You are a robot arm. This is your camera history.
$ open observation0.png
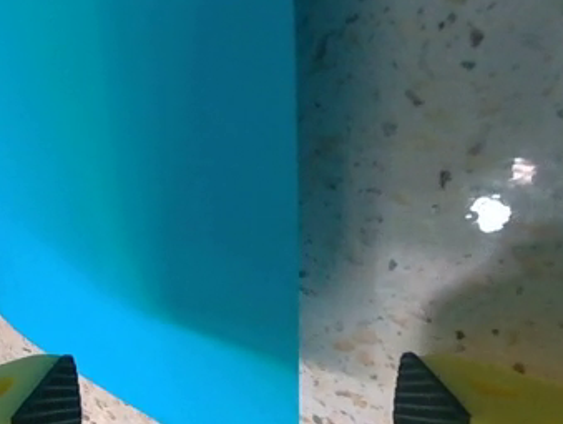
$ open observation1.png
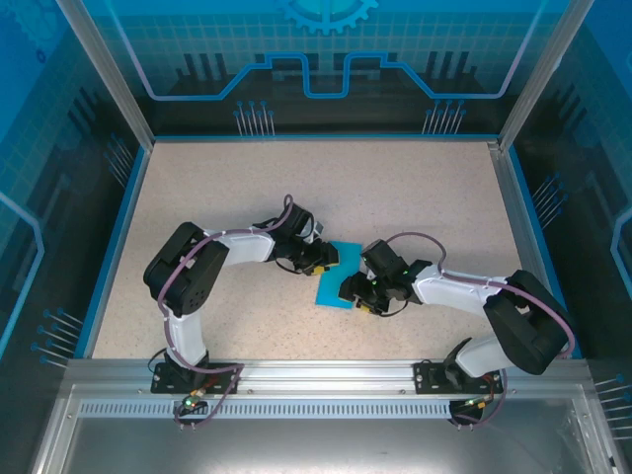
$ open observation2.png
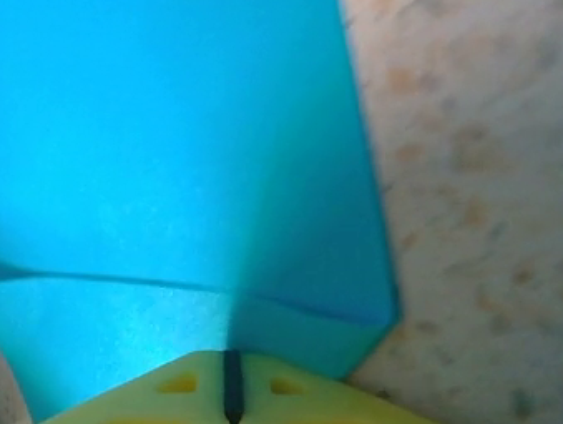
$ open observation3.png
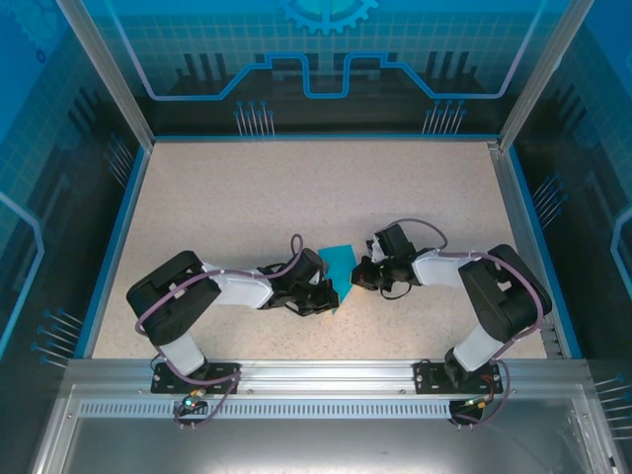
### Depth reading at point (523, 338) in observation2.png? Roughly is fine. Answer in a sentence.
The scene depth at point (523, 338) in observation2.png is 3 in.

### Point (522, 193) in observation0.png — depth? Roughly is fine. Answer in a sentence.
The image puts point (522, 193) in observation0.png at a depth of 3 in.

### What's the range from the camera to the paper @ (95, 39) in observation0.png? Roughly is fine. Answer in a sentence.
The range from the camera to the paper @ (95, 39) in observation0.png is 4 in.

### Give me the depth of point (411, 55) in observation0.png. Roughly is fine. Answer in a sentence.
The distance from the camera to point (411, 55) in observation0.png is 3 in.

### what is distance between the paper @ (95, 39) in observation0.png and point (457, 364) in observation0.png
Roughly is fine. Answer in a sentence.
Between the paper @ (95, 39) in observation0.png and point (457, 364) in observation0.png, the distance is 3 in.

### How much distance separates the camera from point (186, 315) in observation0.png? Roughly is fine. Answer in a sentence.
The range from the camera to point (186, 315) in observation0.png is 5 in.

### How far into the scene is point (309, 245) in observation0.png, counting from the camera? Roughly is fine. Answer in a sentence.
The distance between the lens and point (309, 245) in observation0.png is 4 in.

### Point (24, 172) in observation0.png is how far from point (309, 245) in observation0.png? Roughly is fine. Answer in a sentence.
From point (309, 245) in observation0.png to point (24, 172) in observation0.png it is 2 in.

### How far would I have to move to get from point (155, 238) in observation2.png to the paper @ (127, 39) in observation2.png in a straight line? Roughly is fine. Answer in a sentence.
The direct distance between point (155, 238) in observation2.png and the paper @ (127, 39) in observation2.png works out to 1 in.

